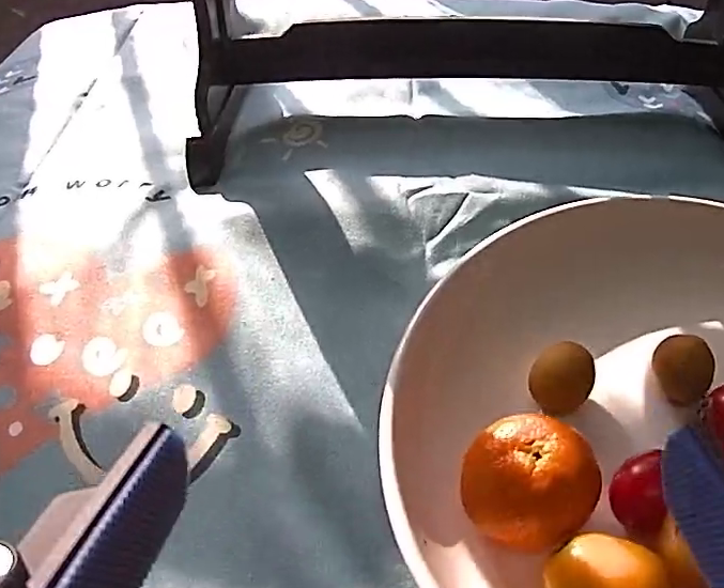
distance from the spot at (x=384, y=308) to the mandarin at (x=530, y=481)?
A) 12.6 cm
B) 6.9 cm
=> A) 12.6 cm
Tell me how far into the scene the spot at (x=703, y=292) sits, measured from the camera.
A) 86.3 cm
B) 49.3 cm
C) 28.2 cm
=> C) 28.2 cm
Check: the mandarin at (x=530, y=481) nearer than 11 cm to camera?
A) Yes
B) No
=> B) No
What depth does the camera see the spot at (x=722, y=522) at?
A) 9.2 cm
B) 4.3 cm
=> A) 9.2 cm
From the camera, how far is the spot at (x=384, y=308)?
A) 29.8 cm
B) 141.5 cm
C) 64.9 cm
=> A) 29.8 cm
Depth estimate for the spot at (x=505, y=437), please.
A) 5.9 cm
B) 10.9 cm
C) 20.1 cm
=> C) 20.1 cm
Depth check: which is nearer the camera, the spot at (x=380, y=59) or the spot at (x=693, y=307)?
A) the spot at (x=380, y=59)
B) the spot at (x=693, y=307)
=> B) the spot at (x=693, y=307)
